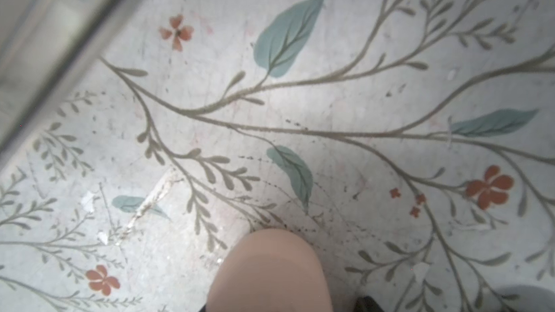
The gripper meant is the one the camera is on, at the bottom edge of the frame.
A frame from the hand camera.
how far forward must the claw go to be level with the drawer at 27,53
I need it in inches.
1.2 in
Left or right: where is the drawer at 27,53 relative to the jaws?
Left
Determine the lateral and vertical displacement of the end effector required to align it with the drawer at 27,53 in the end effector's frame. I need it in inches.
Left: 3.9 in; up: 3.5 in
